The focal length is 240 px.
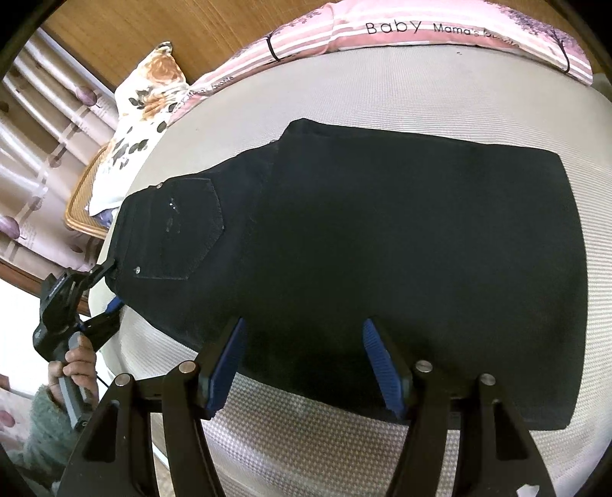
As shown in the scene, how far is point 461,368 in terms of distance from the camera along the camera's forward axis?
0.335ft

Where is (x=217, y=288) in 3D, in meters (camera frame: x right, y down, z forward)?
(-0.073, 0.025, 0.191)

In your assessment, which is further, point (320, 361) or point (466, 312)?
point (320, 361)

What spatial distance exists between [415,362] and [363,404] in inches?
2.58

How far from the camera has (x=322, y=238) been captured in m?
0.164

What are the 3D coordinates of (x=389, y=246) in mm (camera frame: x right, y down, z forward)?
(54, -8, 143)

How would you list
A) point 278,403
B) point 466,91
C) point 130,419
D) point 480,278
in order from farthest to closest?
point 466,91, point 278,403, point 480,278, point 130,419

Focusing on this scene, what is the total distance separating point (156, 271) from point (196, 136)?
29.8 cm

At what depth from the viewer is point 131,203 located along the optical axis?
0.898 feet

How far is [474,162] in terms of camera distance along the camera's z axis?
5.31 inches

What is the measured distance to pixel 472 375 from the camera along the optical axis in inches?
3.83

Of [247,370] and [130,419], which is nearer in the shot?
[130,419]

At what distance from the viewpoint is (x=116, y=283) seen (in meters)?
0.239

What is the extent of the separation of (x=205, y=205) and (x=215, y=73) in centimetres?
43.5

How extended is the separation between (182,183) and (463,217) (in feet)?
0.924

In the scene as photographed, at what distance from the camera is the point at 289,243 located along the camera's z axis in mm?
174

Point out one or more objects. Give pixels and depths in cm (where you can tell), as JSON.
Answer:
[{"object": "grey woven mat", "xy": [382, 88], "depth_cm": 21.8}, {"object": "back pocket", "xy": [183, 229], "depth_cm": 22.8}, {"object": "black pants", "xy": [382, 237], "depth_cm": 14.7}, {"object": "floral pillow", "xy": [152, 88], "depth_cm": 51.4}, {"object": "pink striped quilt", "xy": [382, 34]}]

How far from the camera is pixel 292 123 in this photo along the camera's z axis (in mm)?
202
